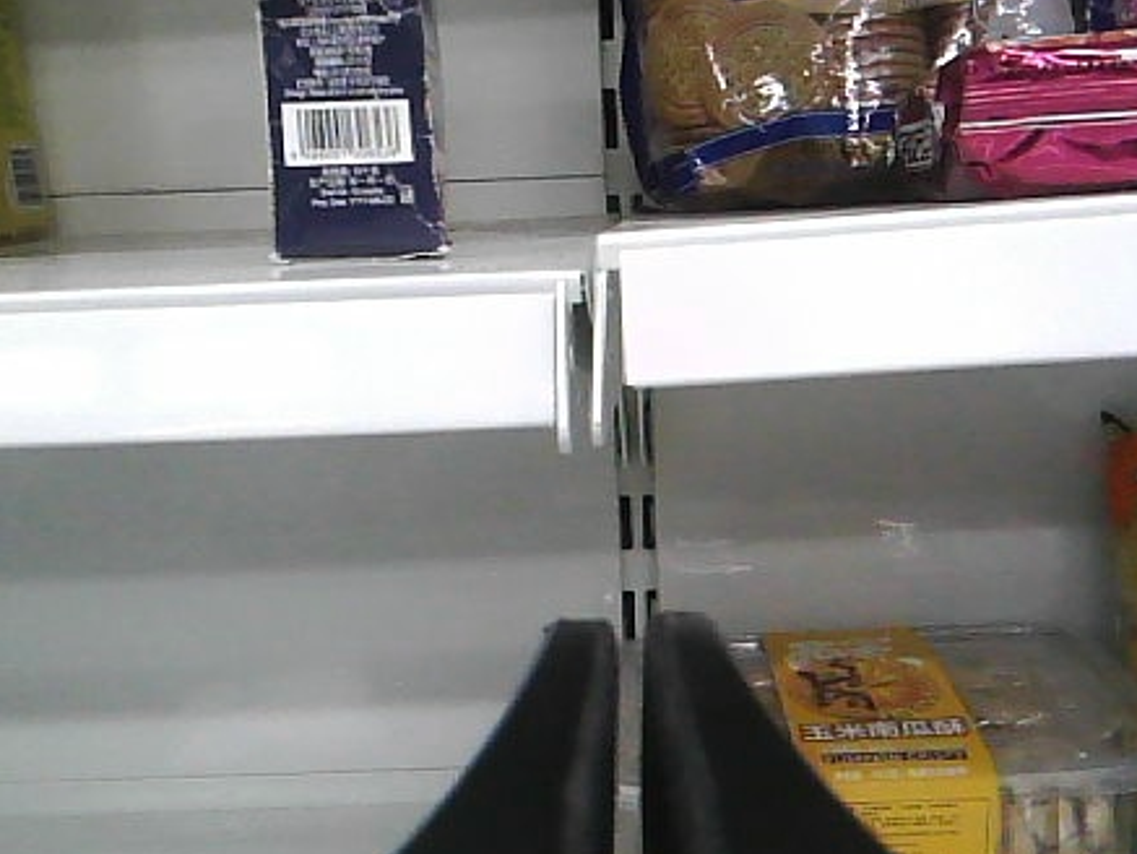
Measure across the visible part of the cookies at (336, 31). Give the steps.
Actual span ≈ 4.0 cm
Edges: (262, 38), (425, 24)
Apparent span = √((425 − 262)² + (38 − 24)²) = 164 px
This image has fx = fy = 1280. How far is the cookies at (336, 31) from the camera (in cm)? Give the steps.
Depth = focal length × actual span / apparent span = 1280 × 4.0 / 164 = 31.2 cm
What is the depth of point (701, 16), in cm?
50.3
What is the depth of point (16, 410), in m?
0.271
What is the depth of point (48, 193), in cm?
60.3
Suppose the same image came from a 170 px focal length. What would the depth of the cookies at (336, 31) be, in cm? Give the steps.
Depth = focal length × actual span / apparent span = 170 × 4.0 / 164 = 4.1 cm
